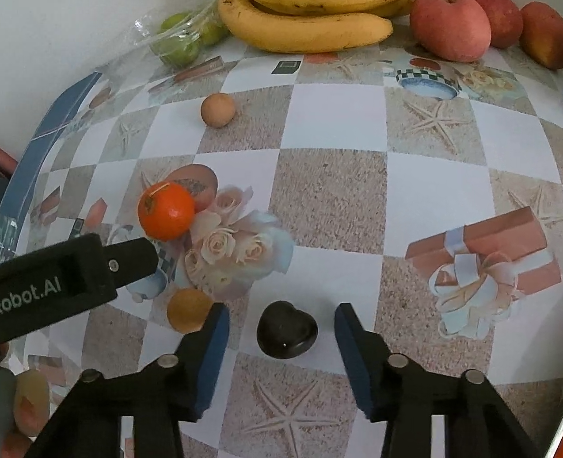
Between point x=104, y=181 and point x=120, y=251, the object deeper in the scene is point x=104, y=181.
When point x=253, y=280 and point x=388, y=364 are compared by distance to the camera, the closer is point x=388, y=364.
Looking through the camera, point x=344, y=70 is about 7 in away.
